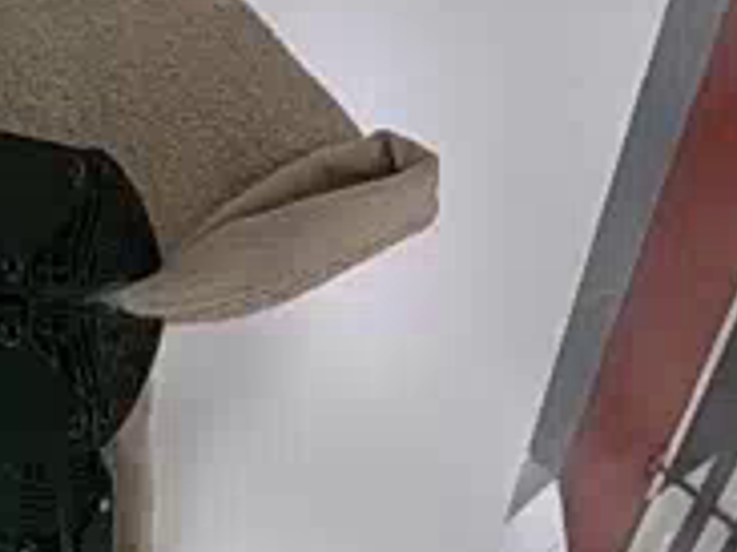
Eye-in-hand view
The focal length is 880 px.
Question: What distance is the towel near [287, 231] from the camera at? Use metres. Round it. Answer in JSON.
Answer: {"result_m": 0.2}

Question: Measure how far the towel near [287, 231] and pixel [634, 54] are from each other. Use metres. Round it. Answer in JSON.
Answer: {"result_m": 0.4}

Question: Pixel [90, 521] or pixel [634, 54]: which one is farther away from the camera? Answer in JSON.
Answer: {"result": "pixel [634, 54]"}

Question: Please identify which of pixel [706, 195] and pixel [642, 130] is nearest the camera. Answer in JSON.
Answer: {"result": "pixel [642, 130]"}

